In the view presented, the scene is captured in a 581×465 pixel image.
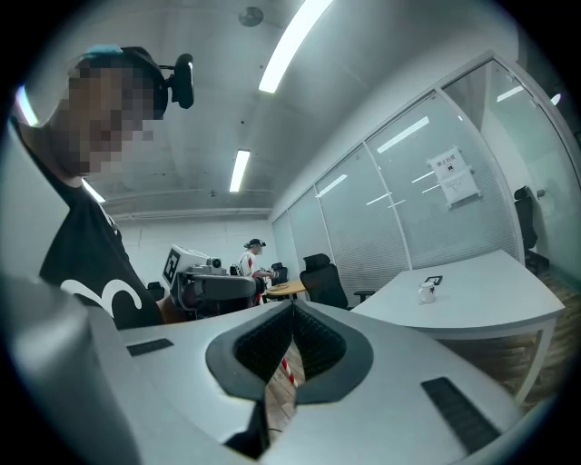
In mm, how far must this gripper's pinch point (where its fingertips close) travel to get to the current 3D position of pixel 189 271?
171

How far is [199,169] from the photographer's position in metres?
2.843

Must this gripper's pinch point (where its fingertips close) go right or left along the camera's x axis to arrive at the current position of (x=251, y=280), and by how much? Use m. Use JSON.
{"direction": "left", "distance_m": 0.044}

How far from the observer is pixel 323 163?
6.935 feet

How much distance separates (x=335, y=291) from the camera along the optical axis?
4.780ft

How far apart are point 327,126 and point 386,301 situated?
2.519m

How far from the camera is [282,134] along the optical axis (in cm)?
251.3

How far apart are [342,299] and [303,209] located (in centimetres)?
181.2

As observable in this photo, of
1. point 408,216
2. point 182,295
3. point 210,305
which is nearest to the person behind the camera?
point 182,295

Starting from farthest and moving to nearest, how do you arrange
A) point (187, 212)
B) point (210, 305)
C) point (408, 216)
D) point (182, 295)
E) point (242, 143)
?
point (187, 212) → point (242, 143) → point (408, 216) → point (210, 305) → point (182, 295)

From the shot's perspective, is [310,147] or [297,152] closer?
[310,147]

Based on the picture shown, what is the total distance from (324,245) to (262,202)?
102.06 inches

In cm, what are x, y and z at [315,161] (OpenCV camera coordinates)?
(41.8, -127.4, 226.6)

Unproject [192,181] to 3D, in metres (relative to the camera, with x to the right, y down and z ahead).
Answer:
(-2.680, -1.390, 3.110)

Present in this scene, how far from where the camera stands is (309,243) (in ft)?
8.676

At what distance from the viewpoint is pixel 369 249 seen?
1.603 meters

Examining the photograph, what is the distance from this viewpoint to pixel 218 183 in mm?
3458

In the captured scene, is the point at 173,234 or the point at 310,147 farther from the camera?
the point at 173,234

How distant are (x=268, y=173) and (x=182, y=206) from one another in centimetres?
266.6

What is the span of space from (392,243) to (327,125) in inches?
81.87

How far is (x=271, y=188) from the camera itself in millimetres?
3886

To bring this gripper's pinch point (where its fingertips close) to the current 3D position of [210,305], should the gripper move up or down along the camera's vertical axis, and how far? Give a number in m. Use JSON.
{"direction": "down", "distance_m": 0.066}

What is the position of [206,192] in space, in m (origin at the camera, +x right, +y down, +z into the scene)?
(-2.409, -1.116, 3.423)

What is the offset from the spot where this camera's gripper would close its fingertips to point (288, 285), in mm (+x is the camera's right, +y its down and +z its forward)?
(-60, 885, 2219)

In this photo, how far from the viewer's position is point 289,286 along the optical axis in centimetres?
221.0

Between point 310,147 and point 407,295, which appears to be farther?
point 310,147

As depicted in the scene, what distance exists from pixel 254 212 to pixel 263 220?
469 mm
